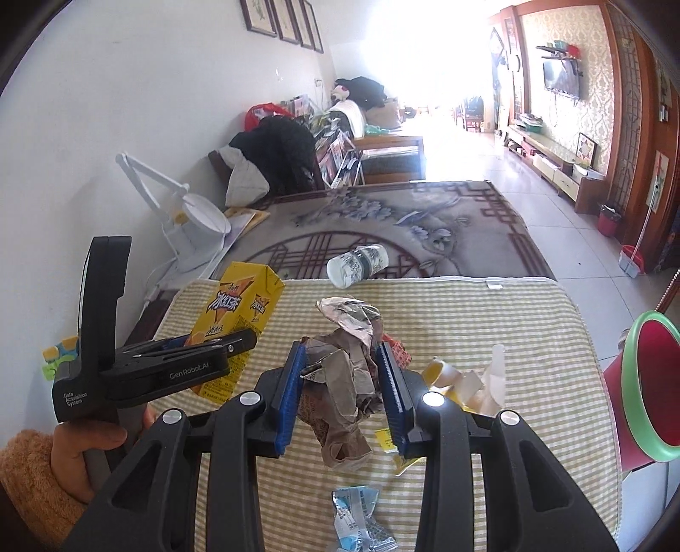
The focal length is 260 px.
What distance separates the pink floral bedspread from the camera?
The camera can't see the pink floral bedspread from here.
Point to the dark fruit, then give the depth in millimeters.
I can't tell, because I don't see any dark fruit.
Before I do anything, I need to know how wide the toppled paper cup is.
Around 51 millimeters.
Give the pixel coordinates of a white desk lamp.
[191, 229]
Give the pixel coordinates of a crumpled paper wad.
[344, 373]
